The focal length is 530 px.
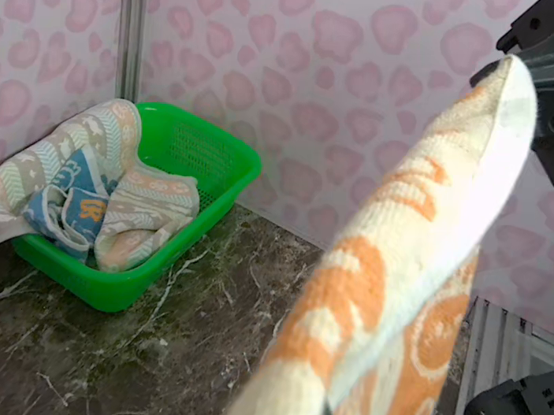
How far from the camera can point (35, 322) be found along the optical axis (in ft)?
2.276

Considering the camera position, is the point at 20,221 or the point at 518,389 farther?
the point at 20,221

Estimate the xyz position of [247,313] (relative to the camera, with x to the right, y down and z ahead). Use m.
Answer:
(-0.042, 0.131, 0.775)

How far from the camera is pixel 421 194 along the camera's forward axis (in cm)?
13.4

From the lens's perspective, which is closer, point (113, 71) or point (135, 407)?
point (135, 407)

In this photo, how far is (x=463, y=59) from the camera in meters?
0.742

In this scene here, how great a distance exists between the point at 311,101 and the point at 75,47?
40.7 centimetres

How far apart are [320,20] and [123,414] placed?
570 mm

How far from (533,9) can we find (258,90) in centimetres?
65.1

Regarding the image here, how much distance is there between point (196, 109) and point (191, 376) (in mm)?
479

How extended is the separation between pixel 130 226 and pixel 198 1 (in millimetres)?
393

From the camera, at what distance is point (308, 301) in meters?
0.096

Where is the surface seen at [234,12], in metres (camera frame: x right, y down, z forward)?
(-0.074, -0.313, 0.866)

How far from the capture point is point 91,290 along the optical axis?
681 millimetres

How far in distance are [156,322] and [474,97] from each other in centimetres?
61.6

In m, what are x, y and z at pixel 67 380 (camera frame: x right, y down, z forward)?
(-0.240, 0.178, 0.650)

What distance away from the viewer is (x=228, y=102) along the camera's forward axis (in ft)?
3.134

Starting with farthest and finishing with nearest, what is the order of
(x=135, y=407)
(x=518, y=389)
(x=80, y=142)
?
1. (x=80, y=142)
2. (x=135, y=407)
3. (x=518, y=389)

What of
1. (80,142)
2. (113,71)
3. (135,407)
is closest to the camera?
(135,407)

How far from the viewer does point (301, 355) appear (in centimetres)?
8.5

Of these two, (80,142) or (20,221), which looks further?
(80,142)

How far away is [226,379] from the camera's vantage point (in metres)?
0.696

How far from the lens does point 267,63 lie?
2.896 feet
